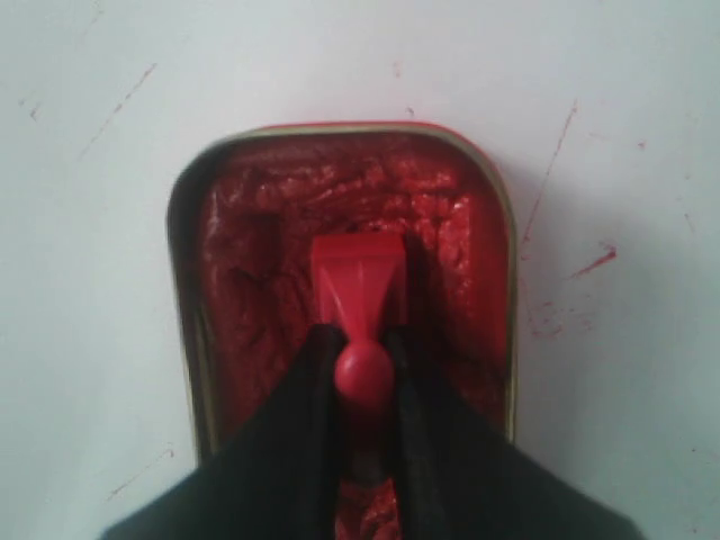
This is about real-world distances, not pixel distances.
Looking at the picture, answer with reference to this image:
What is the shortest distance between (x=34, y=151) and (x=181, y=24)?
60mm

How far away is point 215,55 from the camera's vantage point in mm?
144

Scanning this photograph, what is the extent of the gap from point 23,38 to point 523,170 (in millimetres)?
140

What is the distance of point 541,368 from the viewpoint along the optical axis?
0.145 metres

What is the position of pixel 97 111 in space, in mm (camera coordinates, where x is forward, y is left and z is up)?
(155, 72, 37)

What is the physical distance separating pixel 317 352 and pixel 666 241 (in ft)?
0.283

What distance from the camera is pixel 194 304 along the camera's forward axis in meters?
0.142

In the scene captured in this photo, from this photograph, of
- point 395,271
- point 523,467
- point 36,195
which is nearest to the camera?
point 523,467

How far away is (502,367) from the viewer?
134 mm

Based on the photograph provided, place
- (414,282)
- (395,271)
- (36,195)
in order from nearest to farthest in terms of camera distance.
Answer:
(395,271) → (414,282) → (36,195)

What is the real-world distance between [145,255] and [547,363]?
11.6cm

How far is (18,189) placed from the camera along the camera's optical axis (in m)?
0.167

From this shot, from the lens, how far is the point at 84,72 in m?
0.153

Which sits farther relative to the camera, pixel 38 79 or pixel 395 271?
pixel 38 79

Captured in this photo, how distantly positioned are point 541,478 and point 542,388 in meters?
0.085

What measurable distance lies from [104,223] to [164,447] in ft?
0.241

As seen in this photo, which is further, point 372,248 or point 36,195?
point 36,195

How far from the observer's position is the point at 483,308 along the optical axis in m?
0.134

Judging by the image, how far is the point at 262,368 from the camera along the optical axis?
14.9 cm

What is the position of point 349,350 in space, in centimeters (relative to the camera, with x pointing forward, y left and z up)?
(10.4, 0.2, -2.0)

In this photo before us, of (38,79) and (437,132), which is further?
(38,79)

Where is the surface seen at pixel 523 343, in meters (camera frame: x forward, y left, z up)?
(0.144, -0.043, -0.025)

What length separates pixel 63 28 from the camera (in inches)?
5.97
